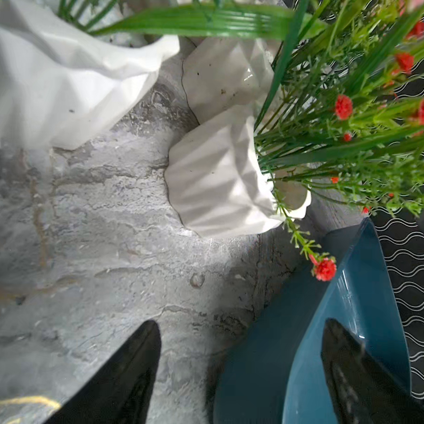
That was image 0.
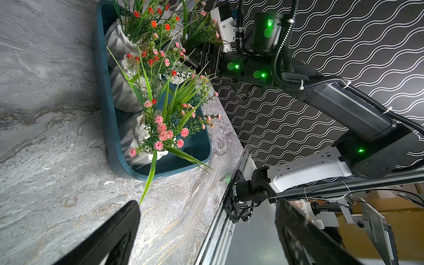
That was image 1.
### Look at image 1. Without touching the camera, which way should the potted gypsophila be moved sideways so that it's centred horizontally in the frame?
Right

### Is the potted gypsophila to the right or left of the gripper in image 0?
Right

